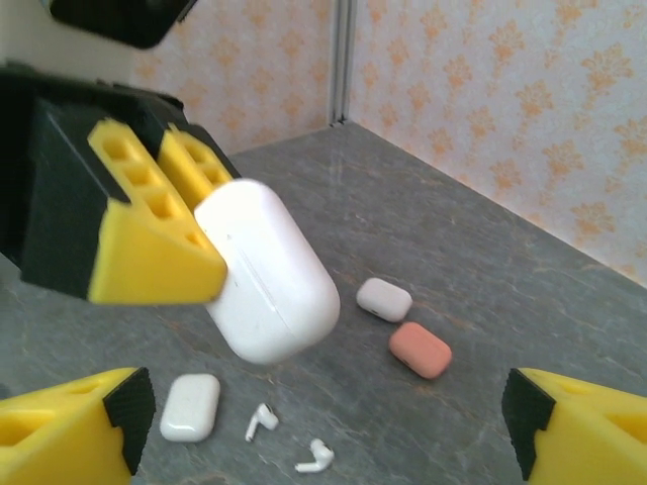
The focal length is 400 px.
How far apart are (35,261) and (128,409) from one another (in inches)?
2.92

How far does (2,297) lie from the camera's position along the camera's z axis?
454 mm

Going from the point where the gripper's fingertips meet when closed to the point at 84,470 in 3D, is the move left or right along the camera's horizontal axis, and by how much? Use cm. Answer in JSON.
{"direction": "left", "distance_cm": 4.3}

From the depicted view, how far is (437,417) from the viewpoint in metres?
0.361

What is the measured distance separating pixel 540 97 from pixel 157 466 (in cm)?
63.5

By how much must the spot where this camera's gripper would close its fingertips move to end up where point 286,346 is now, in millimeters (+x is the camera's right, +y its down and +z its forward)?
(-13, -1, 33)

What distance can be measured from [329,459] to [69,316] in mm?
324

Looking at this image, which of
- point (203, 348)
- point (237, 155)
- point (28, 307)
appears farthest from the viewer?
point (237, 155)

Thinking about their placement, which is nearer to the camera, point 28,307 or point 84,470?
point 84,470

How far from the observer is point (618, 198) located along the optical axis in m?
0.519

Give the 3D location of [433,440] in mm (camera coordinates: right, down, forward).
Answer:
(93, 177, 345)

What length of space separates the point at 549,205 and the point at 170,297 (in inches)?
24.24

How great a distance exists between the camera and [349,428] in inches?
13.81

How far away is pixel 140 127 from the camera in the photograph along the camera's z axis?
0.155 metres

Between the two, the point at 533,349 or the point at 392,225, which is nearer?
the point at 533,349

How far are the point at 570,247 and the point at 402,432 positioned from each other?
389 mm

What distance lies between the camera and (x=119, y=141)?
12.8cm

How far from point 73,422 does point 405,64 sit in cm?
78.6

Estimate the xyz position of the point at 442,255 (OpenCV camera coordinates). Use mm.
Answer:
(156, 22, 538)

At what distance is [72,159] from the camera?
11.1cm

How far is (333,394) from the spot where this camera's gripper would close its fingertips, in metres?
0.304

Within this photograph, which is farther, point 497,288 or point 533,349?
point 497,288

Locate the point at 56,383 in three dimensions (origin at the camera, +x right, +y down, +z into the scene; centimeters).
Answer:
(-26.0, 13.8, 37.5)

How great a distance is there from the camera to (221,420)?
0.353 metres

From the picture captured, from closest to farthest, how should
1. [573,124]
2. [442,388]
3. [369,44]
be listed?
[442,388], [573,124], [369,44]

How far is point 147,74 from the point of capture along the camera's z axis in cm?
66.2

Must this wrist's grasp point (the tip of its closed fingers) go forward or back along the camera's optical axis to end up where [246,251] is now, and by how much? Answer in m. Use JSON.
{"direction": "forward", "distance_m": 0.030}
